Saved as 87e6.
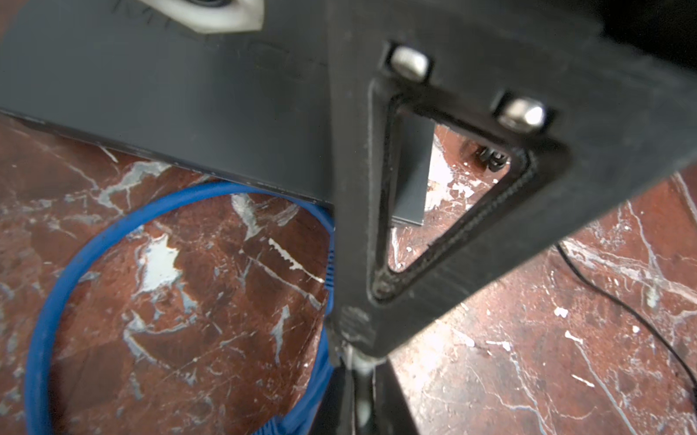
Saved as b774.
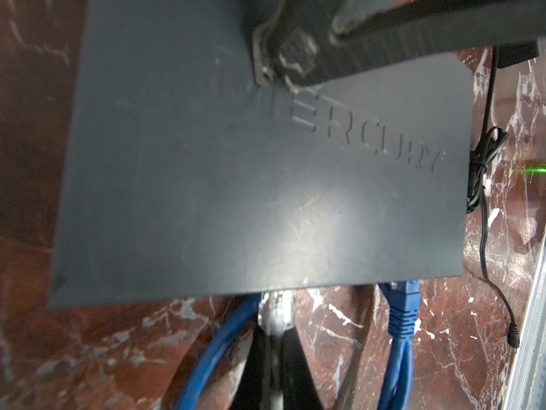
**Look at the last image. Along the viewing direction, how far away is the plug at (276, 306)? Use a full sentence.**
The plug at (276, 306) has a depth from the camera of 82 millimetres.

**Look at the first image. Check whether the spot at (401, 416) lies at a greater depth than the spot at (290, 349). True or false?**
False

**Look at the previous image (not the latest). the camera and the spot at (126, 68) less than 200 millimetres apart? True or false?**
True

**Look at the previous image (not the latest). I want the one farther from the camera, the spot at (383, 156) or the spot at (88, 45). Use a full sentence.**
Of the spot at (383, 156) and the spot at (88, 45), the more remote from the camera is the spot at (88, 45).

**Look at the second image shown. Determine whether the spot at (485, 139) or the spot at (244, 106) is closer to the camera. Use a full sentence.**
Between the spot at (485, 139) and the spot at (244, 106), the one closer to the camera is the spot at (244, 106).

